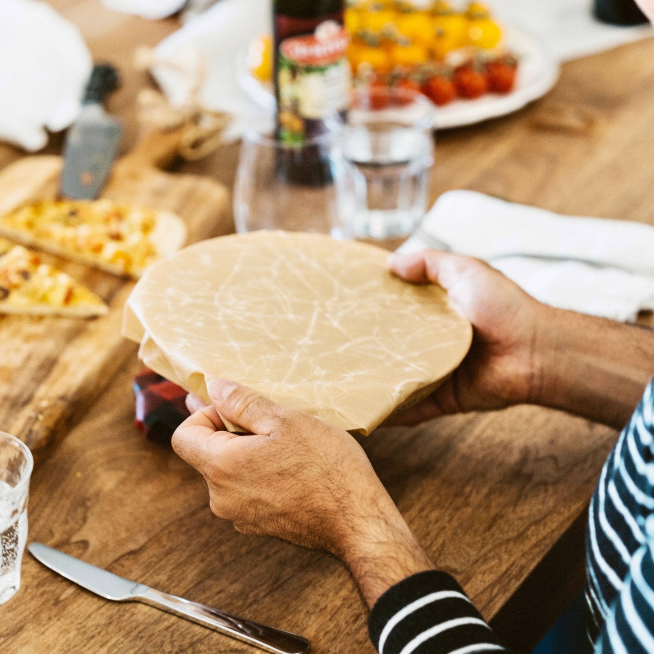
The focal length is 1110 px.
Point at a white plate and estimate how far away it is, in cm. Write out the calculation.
Pixel: (461, 109)
Endpoints: (249, 93), (558, 78)
Size in pixels = sqrt((558 - 249)^2 + (93 - 78)^2) = 309 px
Real size: about 28.3 cm
Distance = focal length * real size / size in pixels = 1110 * 28.3 / 309 = 101.7 cm
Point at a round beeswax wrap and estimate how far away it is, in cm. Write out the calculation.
Pixel: (296, 326)
Endpoints: (129, 299), (466, 352)
Size in pixels = sqrt((466 - 129)^2 + (352 - 299)^2) = 341 px
Real size: about 19.8 cm
Distance = focal length * real size / size in pixels = 1110 * 19.8 / 341 = 64.5 cm
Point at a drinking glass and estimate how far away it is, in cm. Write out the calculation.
Pixel: (386, 161)
Endpoints: (381, 238), (393, 88)
Size in pixels = sqrt((393 - 381)^2 + (238 - 88)^2) = 150 px
Real size: about 12.0 cm
Distance = focal length * real size / size in pixels = 1110 * 12.0 / 150 = 88.8 cm
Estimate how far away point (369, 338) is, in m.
0.644
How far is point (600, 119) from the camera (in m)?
1.026
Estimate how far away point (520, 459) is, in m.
0.688
